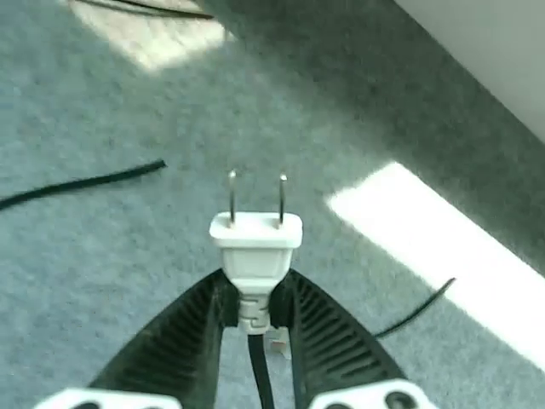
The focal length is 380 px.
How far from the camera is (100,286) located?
0.229 meters

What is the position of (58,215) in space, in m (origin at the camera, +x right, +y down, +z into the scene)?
(-0.129, 0.006, 0.222)

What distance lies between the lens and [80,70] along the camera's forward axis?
226mm

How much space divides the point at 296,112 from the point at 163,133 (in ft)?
0.301

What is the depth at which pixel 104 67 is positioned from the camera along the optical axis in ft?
0.755

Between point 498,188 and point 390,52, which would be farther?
point 498,188

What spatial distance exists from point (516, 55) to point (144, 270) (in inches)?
12.08

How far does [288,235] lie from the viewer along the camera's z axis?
0.111m

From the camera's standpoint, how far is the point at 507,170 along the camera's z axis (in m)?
0.335

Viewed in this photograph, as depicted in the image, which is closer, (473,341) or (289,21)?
(289,21)

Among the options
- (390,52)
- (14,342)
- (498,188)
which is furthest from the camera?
(498,188)

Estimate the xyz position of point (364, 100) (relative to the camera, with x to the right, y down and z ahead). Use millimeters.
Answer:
(61, -78, 289)

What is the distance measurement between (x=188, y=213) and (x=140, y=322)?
7.2 centimetres

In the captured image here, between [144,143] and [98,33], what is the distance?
0.069 metres

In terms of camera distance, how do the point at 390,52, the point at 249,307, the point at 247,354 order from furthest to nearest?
the point at 390,52 → the point at 247,354 → the point at 249,307

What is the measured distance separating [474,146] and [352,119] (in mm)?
116

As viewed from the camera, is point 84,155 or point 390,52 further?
point 390,52

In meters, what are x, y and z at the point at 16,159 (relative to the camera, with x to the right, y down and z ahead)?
(-0.149, -0.026, 0.215)

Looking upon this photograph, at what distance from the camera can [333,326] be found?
0.324 feet

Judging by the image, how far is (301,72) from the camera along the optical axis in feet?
0.893

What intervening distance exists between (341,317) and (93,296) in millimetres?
180

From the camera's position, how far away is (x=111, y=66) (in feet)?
0.760

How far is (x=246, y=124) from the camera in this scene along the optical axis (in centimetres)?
25.9
